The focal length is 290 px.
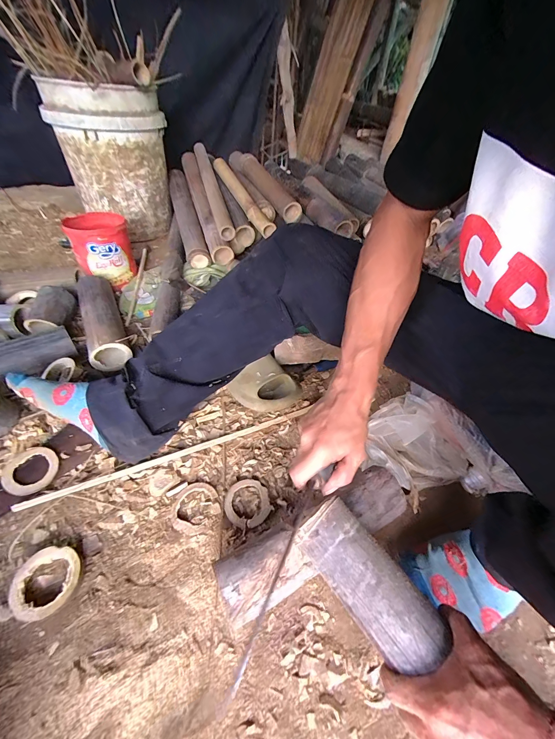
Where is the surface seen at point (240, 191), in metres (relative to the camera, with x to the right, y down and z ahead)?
(-0.105, -0.505, 0.830)

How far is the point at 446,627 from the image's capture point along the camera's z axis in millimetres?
278

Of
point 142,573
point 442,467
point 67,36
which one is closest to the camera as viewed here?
point 142,573

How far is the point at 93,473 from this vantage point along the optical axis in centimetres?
45.3

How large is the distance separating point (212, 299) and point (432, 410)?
0.41 metres

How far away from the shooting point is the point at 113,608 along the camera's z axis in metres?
0.36

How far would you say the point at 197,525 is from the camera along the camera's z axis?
0.41 meters

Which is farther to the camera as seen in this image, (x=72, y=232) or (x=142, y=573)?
(x=72, y=232)

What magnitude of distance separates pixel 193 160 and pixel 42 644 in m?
1.23

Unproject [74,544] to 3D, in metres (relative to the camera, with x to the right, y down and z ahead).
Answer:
(-0.273, 0.235, 0.393)

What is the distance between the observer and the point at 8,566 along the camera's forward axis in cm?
37.2

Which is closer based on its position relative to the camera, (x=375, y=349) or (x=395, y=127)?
(x=375, y=349)

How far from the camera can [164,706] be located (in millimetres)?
304

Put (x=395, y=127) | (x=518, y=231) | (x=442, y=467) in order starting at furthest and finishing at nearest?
(x=395, y=127), (x=442, y=467), (x=518, y=231)

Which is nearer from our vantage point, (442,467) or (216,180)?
(442,467)

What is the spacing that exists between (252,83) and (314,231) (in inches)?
43.65

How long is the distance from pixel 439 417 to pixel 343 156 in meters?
2.29

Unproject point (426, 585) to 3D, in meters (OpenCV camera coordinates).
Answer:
(0.189, 0.273, 0.372)

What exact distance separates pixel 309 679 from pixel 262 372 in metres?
0.41

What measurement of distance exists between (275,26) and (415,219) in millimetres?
1293

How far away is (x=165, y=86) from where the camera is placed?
755 mm

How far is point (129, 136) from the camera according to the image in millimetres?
754

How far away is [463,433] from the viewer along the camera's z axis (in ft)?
1.45
